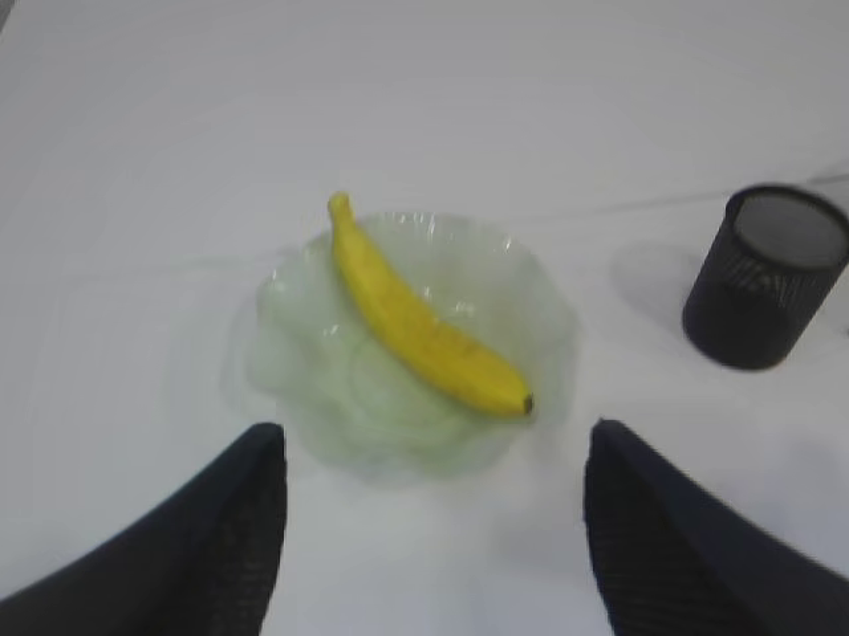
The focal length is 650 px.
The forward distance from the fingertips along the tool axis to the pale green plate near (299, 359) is 0.306 m.
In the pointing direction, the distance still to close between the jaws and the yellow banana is 0.321 m.
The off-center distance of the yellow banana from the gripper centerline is 0.009 m left.
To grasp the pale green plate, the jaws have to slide left.
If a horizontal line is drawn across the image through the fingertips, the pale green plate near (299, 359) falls above it.
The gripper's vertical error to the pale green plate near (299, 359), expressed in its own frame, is 0.132 m down.
